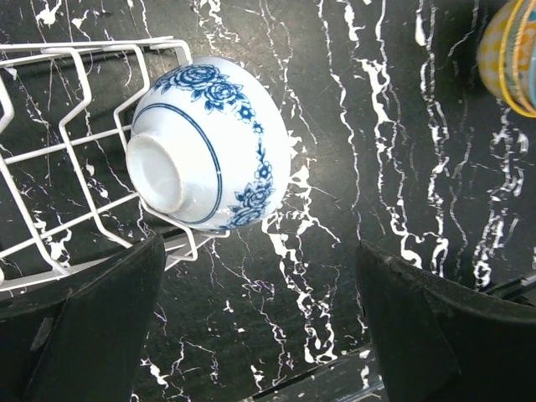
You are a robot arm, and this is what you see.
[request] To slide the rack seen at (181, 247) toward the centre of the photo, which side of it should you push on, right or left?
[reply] Left
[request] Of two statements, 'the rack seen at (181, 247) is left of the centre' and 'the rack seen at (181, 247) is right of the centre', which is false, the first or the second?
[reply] The second
